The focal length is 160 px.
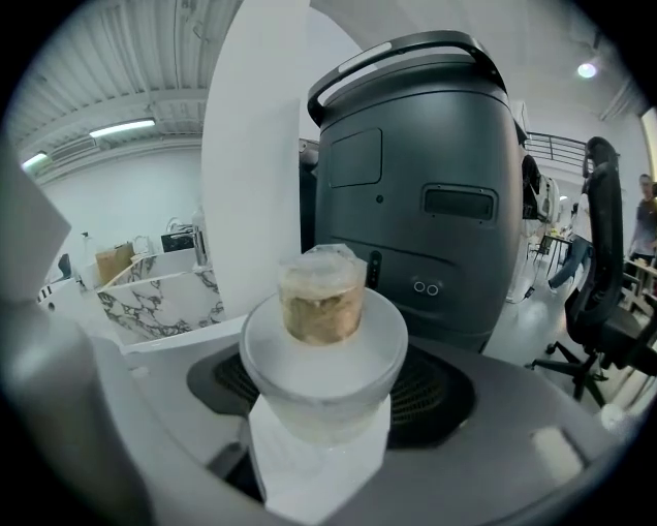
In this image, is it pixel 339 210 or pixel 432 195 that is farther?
pixel 339 210

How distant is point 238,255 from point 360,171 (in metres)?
0.354

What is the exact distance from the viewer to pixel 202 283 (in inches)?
17.40

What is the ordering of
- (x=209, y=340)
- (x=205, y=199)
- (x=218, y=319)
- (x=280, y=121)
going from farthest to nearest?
(x=218, y=319), (x=280, y=121), (x=205, y=199), (x=209, y=340)

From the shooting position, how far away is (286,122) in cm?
32.3

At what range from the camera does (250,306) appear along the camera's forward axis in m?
0.410

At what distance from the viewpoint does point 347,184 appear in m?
0.352

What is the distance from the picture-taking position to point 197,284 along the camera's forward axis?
43.2 cm

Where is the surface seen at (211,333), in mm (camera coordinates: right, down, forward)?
(-197, 119, 214)

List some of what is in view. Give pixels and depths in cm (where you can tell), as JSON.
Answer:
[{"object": "office chair", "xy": [607, 289]}, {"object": "large dark bin", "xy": [421, 175], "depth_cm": 23.2}, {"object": "frosted white bottle", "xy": [323, 360]}]

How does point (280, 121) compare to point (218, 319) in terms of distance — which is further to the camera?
point (218, 319)

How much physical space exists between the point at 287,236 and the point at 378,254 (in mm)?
251

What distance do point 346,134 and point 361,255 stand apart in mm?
305

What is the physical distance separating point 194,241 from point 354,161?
71.1cm

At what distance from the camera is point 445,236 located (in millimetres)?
232

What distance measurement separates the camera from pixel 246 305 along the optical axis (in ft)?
1.315

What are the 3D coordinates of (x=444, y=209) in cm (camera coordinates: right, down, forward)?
(19.9, -9.2, 22.2)

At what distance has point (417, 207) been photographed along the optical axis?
25.2cm
